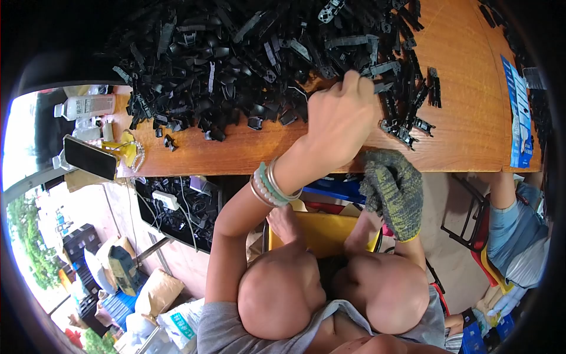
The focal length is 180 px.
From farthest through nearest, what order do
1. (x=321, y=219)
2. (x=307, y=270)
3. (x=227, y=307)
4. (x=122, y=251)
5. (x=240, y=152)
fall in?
(x=122, y=251) > (x=321, y=219) > (x=240, y=152) > (x=307, y=270) > (x=227, y=307)

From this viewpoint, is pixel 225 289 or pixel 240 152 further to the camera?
pixel 240 152

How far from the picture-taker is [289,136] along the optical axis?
255 millimetres

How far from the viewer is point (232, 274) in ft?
0.710

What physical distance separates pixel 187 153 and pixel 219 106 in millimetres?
110

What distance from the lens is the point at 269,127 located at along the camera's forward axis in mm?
256

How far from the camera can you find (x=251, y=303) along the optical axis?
0.547ft

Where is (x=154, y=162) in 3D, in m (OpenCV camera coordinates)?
(-0.272, -0.029, 0.322)

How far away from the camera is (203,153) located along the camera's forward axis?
290mm

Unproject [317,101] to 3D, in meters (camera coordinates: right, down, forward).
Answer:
(0.037, -0.075, 0.170)

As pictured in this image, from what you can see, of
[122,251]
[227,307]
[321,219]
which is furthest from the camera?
[122,251]

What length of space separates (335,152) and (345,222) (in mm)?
362

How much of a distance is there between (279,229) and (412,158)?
381 mm

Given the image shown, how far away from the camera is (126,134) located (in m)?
0.320

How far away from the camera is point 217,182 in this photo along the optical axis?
61.7 centimetres

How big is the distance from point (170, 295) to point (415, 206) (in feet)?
6.829

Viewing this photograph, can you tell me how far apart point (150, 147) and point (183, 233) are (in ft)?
2.089

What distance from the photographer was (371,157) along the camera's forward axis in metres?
0.204

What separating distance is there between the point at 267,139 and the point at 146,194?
0.927 m

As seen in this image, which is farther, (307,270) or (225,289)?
(307,270)

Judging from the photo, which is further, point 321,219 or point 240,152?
point 321,219

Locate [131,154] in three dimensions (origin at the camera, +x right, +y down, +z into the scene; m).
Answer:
(-0.369, -0.054, 0.333)

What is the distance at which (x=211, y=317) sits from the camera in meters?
0.167
